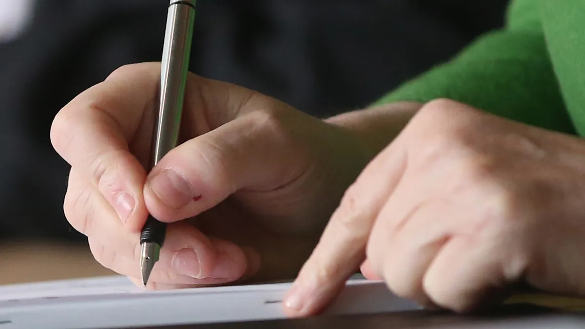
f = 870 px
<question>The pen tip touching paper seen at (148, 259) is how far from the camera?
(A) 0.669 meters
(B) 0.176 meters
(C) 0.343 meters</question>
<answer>C</answer>
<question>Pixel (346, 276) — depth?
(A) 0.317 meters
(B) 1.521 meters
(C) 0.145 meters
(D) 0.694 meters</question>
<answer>A</answer>
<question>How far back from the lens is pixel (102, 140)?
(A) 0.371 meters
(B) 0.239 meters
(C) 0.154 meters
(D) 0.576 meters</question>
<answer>A</answer>
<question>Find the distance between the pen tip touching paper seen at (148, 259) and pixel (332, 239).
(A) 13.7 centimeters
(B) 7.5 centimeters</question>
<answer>B</answer>
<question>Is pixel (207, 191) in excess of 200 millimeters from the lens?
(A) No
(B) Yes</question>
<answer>B</answer>
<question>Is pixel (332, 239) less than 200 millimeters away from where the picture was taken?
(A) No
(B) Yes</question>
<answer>A</answer>
